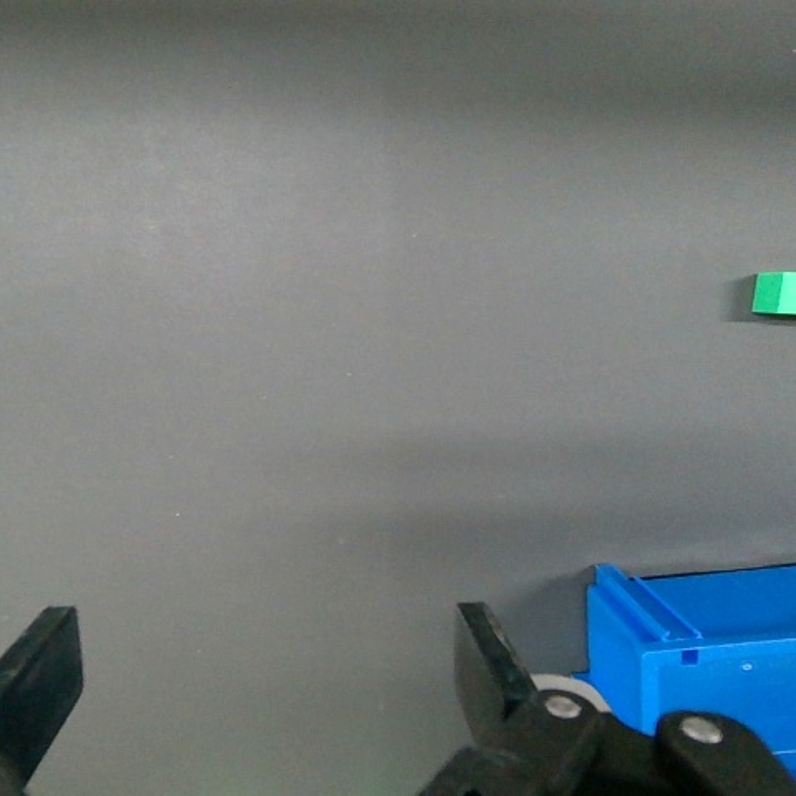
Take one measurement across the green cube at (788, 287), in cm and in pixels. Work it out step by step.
True span ≈ 3.5 cm
Edges: (788, 272), (788, 314)
Apparent span = 314 − 272 = 42 px
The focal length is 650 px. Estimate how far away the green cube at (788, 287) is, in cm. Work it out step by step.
Distance = focal length × true span / apparent span = 650 × 3.5 / 42 = 54.2 cm
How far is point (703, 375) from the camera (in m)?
0.586
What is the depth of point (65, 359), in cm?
58.9
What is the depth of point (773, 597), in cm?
55.3
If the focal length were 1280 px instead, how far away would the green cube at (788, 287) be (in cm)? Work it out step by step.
Distance = focal length × true span / apparent span = 1280 × 3.5 / 42 = 106.7 cm
